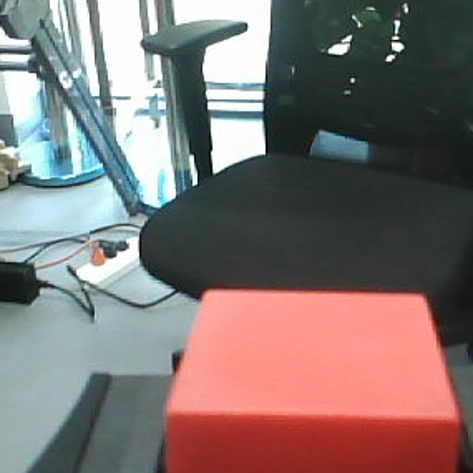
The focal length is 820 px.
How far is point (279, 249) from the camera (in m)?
1.19
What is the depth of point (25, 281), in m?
1.85
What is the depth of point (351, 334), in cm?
9.4
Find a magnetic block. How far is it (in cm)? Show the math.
Location: (314, 424)
Opposite edges: (166, 458), (458, 458)
Span in the image = 458 - 166 = 292 px
Real span ~ 2.9 cm
Distance from the camera = focal length * real span / span in the image = 820 * 2.9 / 292 = 8.1 cm
